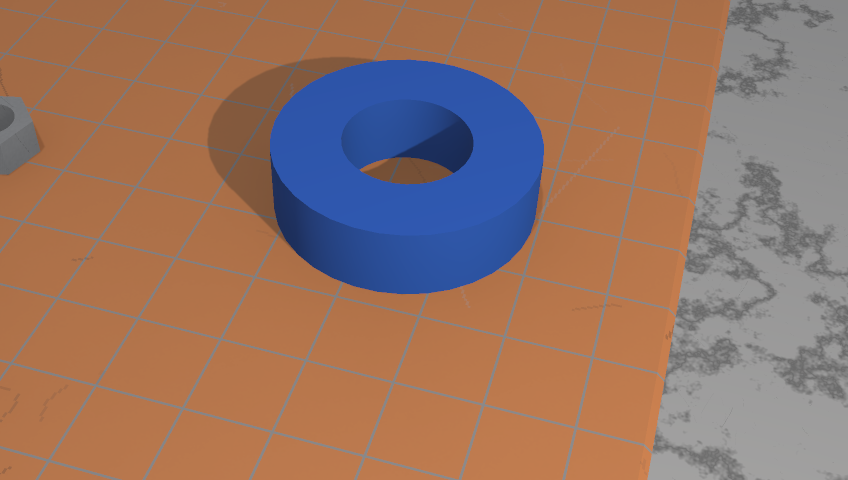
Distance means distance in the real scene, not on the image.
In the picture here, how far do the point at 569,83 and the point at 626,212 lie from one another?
5.4 centimetres

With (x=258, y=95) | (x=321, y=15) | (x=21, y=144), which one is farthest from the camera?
(x=321, y=15)

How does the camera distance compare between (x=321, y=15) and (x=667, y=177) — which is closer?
(x=667, y=177)

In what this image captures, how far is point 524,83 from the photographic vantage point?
32.8 cm

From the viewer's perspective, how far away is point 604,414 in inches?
9.65

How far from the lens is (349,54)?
33.5cm

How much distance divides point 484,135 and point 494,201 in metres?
0.02

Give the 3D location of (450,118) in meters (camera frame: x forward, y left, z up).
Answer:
(0.288, -0.007, 0.030)

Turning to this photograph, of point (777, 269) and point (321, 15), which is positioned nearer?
point (321, 15)

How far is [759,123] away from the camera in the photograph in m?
1.66

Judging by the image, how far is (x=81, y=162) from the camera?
0.30 meters

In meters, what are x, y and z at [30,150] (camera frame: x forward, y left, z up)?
(0.295, 0.101, 0.023)

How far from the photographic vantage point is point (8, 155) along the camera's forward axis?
28.9 centimetres

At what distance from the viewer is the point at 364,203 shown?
0.26m

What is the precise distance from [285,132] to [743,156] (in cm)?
141.1

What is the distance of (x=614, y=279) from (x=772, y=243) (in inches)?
50.07

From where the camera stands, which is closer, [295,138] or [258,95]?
[295,138]

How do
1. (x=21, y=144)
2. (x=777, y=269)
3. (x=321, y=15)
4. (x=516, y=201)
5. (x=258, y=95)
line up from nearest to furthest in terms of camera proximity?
(x=516, y=201) → (x=21, y=144) → (x=258, y=95) → (x=321, y=15) → (x=777, y=269)

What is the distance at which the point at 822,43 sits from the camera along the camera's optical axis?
1.81 meters

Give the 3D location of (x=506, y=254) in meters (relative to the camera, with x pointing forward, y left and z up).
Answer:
(0.274, -0.020, -0.003)

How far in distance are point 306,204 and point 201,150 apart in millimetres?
54

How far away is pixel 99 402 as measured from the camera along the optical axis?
9.55 inches
